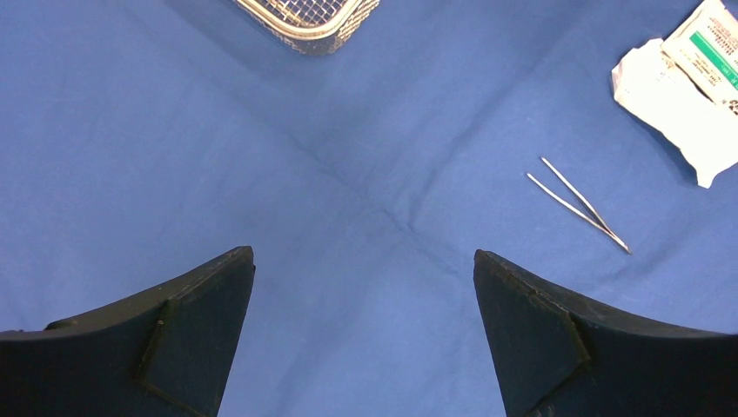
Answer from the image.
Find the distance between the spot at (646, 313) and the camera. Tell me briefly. Roughly 288 millimetres from the viewpoint.
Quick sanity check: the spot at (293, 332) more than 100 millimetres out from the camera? yes
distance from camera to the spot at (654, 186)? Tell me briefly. It's 278 millimetres away.
